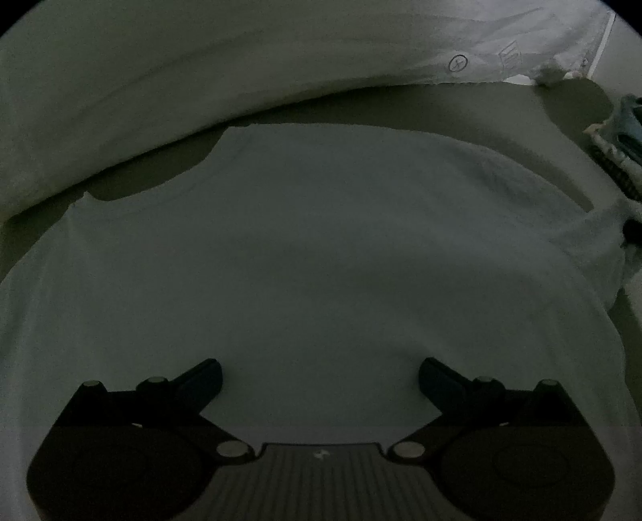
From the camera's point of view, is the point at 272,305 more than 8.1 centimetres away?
Yes
